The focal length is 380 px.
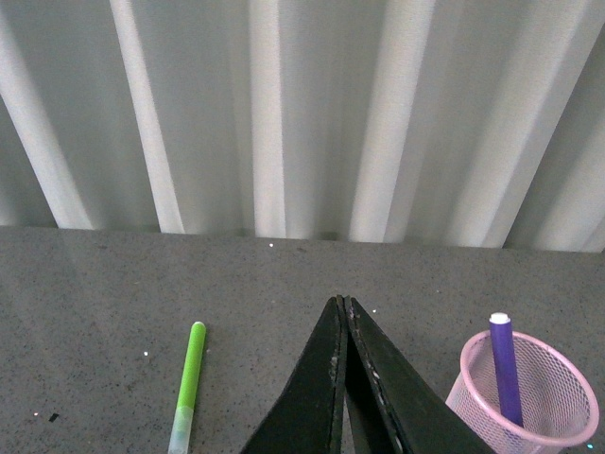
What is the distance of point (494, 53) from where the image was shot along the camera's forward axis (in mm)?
446

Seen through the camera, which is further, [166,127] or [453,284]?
[453,284]

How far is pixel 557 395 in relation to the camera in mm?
291

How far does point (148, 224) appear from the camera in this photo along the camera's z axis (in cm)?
60.2

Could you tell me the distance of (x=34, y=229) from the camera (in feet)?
1.85

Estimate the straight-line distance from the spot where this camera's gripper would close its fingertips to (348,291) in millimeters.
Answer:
387

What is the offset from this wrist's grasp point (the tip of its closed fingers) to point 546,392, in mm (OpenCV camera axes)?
(188, 108, 199)

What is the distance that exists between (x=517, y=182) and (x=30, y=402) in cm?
60.5

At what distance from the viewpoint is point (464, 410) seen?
0.28 metres

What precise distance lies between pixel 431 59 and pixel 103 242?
1.629ft

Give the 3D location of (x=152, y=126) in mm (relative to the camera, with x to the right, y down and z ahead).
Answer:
(-184, -130, 460)

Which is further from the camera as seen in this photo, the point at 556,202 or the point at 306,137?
the point at 556,202

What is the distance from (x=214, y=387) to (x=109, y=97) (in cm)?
38.8

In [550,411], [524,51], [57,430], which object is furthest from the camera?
[524,51]

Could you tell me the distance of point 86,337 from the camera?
15.80 inches

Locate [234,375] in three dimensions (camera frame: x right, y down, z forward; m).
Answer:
(-0.067, 0.142, 0.371)

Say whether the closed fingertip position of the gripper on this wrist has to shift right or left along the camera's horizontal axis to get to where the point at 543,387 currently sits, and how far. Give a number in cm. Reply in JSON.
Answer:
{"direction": "right", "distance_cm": 18.7}

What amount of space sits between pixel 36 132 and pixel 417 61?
46.7cm

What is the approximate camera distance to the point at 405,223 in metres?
0.57

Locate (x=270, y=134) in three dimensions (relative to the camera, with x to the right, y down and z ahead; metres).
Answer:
(-0.040, -0.121, 0.471)

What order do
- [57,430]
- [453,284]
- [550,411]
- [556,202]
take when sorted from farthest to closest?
[556,202]
[453,284]
[57,430]
[550,411]

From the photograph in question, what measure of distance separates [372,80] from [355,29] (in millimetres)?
60

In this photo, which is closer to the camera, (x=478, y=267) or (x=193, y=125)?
(x=193, y=125)

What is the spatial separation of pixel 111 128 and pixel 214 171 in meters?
0.15

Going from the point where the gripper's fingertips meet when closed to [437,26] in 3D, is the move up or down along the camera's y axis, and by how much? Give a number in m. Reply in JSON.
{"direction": "up", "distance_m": 0.240}

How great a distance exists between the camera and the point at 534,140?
1.540 feet

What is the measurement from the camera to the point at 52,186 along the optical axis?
518mm
